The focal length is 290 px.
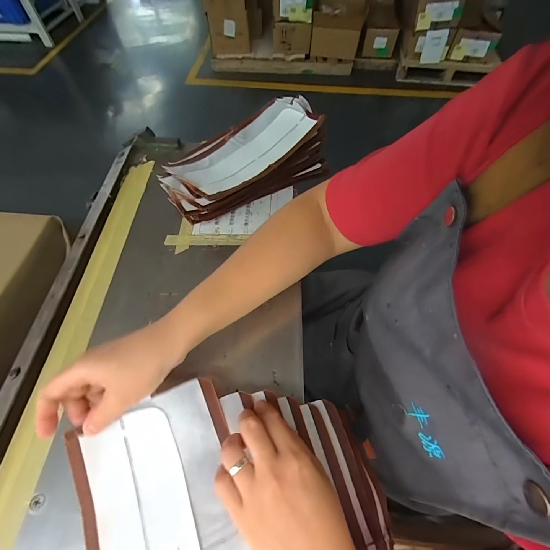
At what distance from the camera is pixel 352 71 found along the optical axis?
6.686 feet

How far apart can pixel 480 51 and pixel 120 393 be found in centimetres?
266.2

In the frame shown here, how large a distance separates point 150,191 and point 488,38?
2.457m

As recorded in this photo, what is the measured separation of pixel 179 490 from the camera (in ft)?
0.781

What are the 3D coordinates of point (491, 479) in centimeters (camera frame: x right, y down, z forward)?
(12.8, 12.0, 17.0)

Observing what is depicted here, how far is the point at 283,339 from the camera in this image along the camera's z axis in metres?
0.326

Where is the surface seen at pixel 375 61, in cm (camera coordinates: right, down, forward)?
(68.4, -145.4, 196.5)

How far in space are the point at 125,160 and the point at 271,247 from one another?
34.9 centimetres

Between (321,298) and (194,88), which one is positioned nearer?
(321,298)

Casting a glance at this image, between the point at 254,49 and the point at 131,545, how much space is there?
277.5 cm

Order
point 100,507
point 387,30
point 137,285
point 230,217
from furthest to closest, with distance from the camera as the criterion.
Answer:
point 387,30, point 137,285, point 230,217, point 100,507

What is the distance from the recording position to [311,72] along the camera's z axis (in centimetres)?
216.2

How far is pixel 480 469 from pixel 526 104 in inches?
8.51

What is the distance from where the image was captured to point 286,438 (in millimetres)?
223

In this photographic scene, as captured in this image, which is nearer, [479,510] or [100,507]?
[479,510]

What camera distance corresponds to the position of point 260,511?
0.199m

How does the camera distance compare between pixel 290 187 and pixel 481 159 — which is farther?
pixel 290 187

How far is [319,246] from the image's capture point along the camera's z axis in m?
0.318

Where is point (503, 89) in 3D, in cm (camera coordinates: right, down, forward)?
(14.0, -11.4, 17.7)

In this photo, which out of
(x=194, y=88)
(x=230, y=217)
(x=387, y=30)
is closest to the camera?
(x=230, y=217)

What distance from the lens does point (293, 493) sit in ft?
0.655

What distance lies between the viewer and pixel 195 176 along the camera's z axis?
0.381m

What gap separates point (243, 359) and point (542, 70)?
0.319 meters
